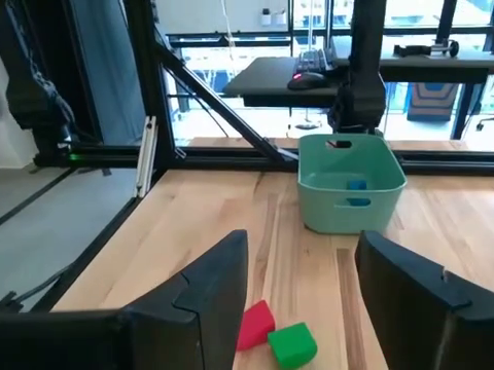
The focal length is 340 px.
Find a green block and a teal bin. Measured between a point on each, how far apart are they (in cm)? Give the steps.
Green block: at (291, 340), depth: about 30.2 cm
Teal bin: at (344, 158), depth: about 60.5 cm
Difference across the image: about 21.9 cm
Depth difference = 60.5 - 30.2 = 30.3 cm
Straight-line distance = sqrt(difference across the image^2 + depth difference^2) = sqrt(21.9^2 + 30.3^2) = 37.4 cm
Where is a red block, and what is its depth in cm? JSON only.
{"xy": [257, 325], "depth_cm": 31.8}
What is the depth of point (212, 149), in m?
0.695
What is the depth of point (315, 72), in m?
1.021
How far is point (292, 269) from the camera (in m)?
0.412
